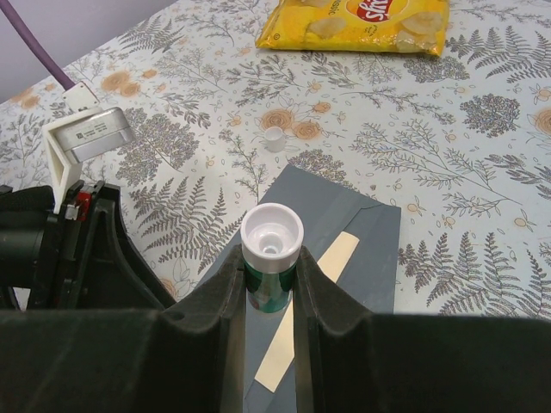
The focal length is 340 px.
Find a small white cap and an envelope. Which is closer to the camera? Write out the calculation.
Small white cap: at (272, 230), depth ≈ 10.8 cm
Envelope: at (330, 208), depth ≈ 32.8 cm
Compare the depths: 10.8 < 32.8
Closer: small white cap
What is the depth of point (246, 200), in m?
0.35
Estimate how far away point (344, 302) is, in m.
0.09
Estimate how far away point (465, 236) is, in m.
0.29
